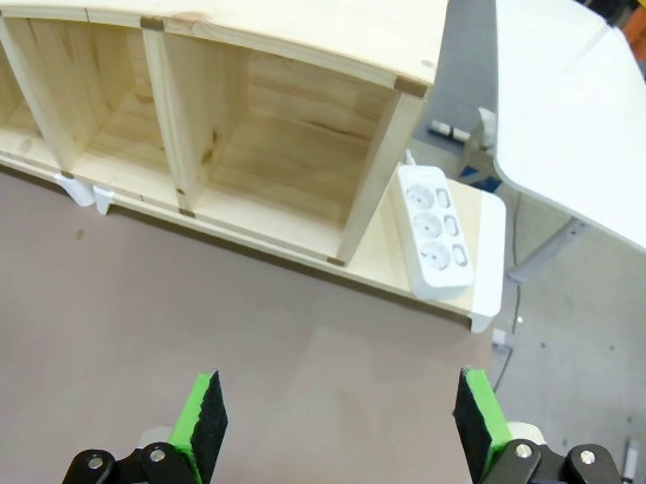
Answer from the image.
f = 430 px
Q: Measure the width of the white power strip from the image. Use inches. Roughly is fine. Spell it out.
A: three inches
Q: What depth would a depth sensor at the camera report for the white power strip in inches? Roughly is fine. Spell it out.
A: twenty inches
